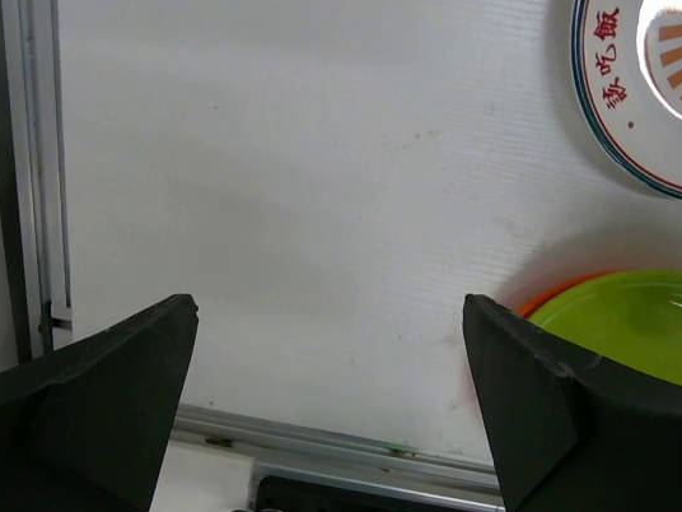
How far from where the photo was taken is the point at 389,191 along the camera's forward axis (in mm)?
279

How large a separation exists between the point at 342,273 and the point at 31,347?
0.871 ft

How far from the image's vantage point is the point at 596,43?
233mm

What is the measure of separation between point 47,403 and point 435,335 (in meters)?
0.258

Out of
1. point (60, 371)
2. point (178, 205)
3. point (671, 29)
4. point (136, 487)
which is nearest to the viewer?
point (60, 371)

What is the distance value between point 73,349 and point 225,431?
0.913ft

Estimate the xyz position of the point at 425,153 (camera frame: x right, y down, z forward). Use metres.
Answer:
(0.046, -0.056, 0.269)

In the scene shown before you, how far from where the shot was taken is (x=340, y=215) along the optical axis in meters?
0.286

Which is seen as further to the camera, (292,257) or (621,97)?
(292,257)

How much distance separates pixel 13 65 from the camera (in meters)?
0.311

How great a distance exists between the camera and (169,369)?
128 millimetres

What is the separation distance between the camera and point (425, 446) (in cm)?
34.4

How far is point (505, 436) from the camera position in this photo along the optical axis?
109mm

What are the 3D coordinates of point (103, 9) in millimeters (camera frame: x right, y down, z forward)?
(-123, -128, 255)

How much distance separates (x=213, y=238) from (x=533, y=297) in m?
0.195

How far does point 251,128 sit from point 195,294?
0.367ft

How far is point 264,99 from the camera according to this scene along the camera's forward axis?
0.871ft

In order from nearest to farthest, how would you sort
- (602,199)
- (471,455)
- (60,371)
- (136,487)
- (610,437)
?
(610,437) < (60,371) < (136,487) < (602,199) < (471,455)

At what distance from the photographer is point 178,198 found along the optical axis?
0.291 metres

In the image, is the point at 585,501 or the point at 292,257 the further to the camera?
the point at 292,257

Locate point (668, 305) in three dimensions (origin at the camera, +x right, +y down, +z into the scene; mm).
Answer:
(189, 28, 284)

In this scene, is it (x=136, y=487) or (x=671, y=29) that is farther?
(x=671, y=29)

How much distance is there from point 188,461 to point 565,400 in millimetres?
343
